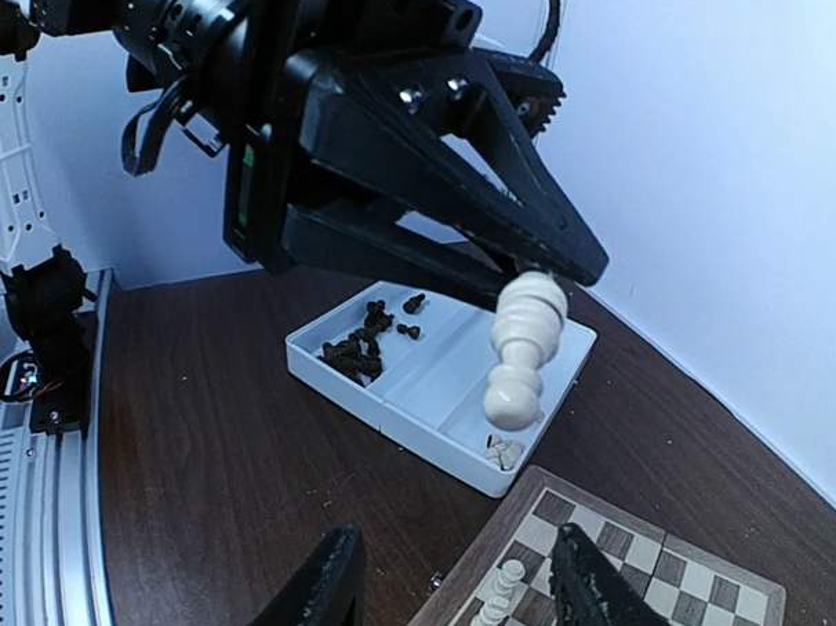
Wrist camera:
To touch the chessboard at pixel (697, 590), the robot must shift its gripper 0.206 m right, 0.257 m down and 0.115 m forward.
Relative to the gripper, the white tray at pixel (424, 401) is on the left.
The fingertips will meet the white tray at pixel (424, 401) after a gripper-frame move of 0.028 m left, 0.206 m down and 0.337 m forward.
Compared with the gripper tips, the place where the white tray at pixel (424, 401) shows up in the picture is higher.
